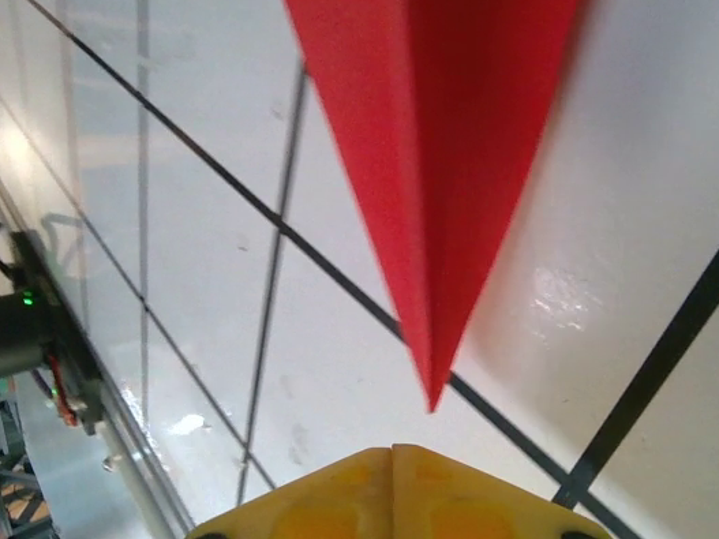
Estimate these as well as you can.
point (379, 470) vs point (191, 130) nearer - Point (379, 470).
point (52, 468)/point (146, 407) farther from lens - Point (52, 468).
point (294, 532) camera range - 7.0 cm.
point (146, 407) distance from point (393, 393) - 21.9 cm.
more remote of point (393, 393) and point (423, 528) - Point (393, 393).
